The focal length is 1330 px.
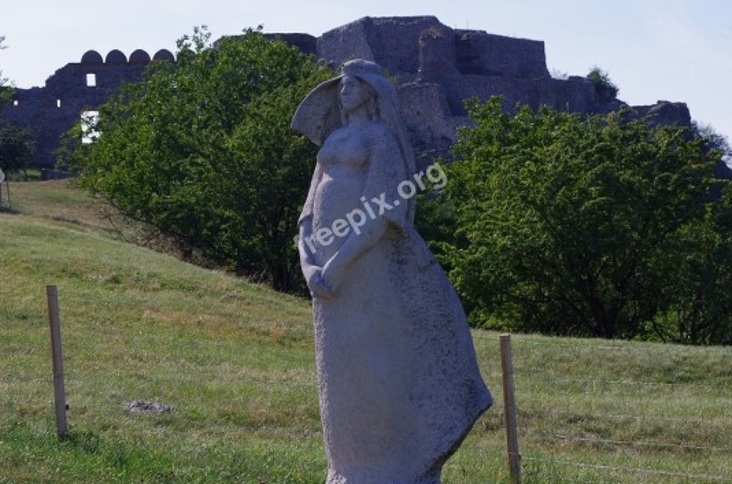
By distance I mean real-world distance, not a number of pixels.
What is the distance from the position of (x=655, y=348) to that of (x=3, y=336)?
11739 mm

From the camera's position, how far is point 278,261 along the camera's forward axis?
39796 mm

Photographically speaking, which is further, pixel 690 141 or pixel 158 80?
pixel 158 80

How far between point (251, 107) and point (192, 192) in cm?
342

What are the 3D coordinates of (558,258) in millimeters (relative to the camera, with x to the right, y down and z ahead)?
(5445, 464, 37432)

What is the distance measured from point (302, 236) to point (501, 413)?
29.6 feet

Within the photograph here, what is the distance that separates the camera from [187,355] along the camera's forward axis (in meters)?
20.9

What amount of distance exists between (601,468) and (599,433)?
11.5ft

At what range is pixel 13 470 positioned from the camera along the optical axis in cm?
1049

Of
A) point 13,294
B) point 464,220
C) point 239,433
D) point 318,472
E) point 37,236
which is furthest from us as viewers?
point 464,220

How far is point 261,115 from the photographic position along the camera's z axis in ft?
137

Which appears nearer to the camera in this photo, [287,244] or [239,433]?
[239,433]

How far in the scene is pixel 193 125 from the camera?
1892 inches

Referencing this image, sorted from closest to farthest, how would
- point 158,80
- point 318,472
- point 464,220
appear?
point 318,472 → point 464,220 → point 158,80

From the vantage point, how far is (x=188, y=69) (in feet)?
183

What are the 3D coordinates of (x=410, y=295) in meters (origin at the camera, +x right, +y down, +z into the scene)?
(0.28, 0.33, 8.29)

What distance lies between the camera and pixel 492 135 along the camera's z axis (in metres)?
48.9

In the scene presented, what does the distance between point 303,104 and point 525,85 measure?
71950mm

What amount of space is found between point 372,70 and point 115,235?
3548 cm

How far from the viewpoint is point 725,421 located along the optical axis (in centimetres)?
1730

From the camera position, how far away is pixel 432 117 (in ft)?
239

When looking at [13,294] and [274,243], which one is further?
[274,243]

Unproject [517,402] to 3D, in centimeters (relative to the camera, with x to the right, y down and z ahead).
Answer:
(206, 219, 1804)
